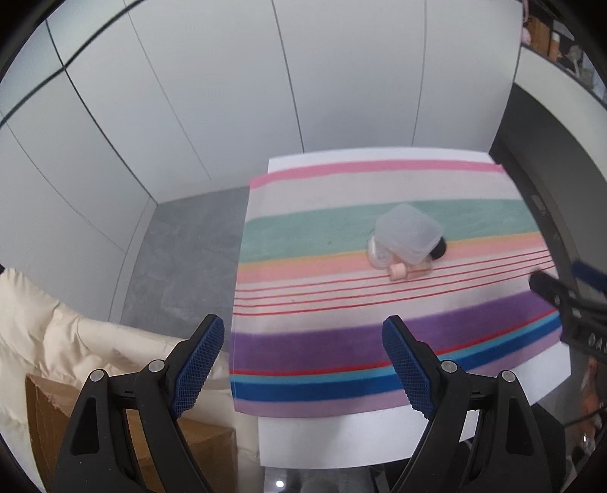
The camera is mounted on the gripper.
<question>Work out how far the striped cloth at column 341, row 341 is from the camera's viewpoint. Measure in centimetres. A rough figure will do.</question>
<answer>about 27cm</answer>
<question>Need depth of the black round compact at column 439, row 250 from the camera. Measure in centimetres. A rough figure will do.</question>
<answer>about 30cm</answer>
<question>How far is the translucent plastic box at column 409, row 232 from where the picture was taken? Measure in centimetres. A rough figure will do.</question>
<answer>about 28cm</answer>
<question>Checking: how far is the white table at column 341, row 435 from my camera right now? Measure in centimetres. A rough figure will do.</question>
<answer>about 21cm</answer>
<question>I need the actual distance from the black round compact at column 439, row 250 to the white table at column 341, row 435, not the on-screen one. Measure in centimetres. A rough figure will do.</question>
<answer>about 28cm</answer>
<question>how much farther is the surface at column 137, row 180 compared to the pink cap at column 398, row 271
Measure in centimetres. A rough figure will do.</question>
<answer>about 68cm</answer>
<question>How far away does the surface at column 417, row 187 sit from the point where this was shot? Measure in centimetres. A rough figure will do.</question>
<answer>about 37cm</answer>
